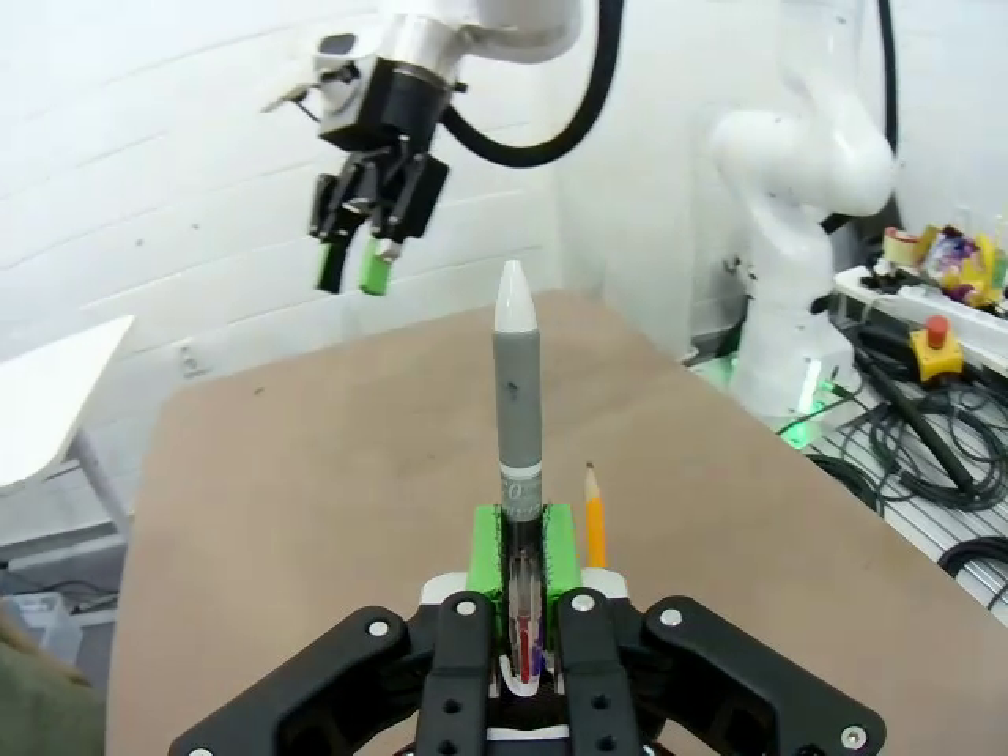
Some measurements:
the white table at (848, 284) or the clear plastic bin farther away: the clear plastic bin
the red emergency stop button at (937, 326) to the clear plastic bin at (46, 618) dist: 2.348 m
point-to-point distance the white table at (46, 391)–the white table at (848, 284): 1.416 m
